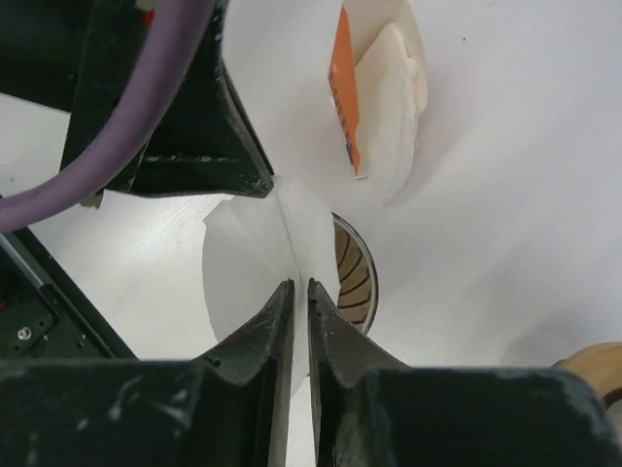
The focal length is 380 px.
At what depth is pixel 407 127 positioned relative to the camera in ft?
1.195

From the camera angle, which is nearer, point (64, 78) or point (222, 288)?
point (64, 78)

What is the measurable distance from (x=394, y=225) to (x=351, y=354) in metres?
0.368

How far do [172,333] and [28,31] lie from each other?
380 mm

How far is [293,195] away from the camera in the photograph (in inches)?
8.15

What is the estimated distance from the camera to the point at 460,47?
449 millimetres

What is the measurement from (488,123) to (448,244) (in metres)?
0.150

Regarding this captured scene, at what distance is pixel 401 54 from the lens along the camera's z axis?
35.5 cm

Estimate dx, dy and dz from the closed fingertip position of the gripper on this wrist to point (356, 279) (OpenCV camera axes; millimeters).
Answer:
(34, 8, 103)

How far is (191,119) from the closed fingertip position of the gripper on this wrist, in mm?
84

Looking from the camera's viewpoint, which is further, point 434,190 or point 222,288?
point 434,190

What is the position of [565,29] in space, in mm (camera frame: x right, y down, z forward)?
(298, -243, 442)

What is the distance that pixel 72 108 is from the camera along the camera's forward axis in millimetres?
121

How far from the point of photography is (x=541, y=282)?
0.418 metres

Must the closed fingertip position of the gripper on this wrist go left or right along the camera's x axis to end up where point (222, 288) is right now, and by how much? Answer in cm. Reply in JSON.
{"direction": "left", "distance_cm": 4.7}

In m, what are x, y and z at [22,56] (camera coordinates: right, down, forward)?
(-0.088, -0.055, 0.116)

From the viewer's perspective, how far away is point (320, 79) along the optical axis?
0.458 m

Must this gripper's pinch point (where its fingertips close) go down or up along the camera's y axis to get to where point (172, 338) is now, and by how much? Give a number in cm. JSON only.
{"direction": "down", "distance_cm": 9.8}

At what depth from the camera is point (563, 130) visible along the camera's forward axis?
0.431 m

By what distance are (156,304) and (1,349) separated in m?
0.192

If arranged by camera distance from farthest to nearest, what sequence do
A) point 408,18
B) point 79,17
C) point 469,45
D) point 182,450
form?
point 469,45
point 408,18
point 79,17
point 182,450

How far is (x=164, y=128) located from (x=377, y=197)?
1.011 feet

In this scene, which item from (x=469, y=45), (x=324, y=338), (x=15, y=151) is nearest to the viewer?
(x=324, y=338)

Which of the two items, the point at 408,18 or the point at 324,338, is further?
the point at 408,18

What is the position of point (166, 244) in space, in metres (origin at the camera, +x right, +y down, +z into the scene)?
(-0.172, 0.009, 0.452)

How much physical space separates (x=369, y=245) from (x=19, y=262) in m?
0.426

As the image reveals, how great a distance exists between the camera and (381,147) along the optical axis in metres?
0.386
